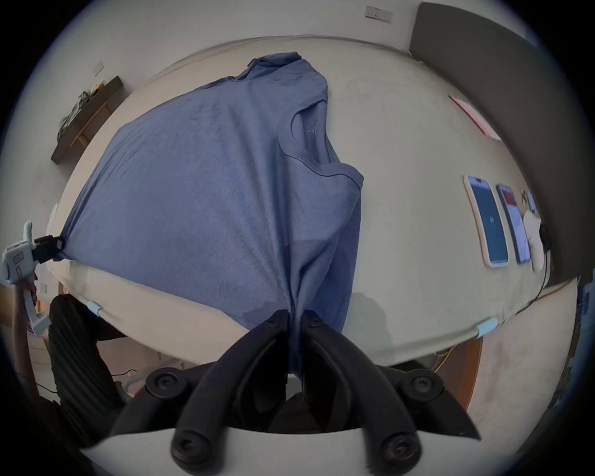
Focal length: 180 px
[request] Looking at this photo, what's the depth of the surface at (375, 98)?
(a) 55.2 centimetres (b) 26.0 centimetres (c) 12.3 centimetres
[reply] (b)
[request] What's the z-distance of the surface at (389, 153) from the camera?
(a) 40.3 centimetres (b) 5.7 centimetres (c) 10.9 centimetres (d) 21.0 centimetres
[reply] (d)
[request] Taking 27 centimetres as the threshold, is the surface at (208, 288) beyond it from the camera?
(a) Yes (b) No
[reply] (b)
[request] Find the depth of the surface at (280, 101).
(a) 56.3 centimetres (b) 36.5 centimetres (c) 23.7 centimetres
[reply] (c)
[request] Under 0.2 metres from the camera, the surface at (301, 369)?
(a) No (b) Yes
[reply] (b)
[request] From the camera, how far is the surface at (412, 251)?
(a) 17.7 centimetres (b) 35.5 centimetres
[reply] (a)
